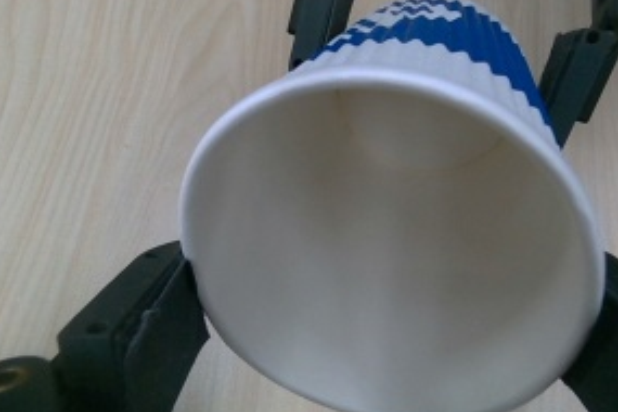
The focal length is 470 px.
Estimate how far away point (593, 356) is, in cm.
7.6
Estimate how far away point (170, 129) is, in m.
0.257
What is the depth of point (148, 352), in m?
0.072
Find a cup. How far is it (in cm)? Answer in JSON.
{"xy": [391, 239], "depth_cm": 12.3}
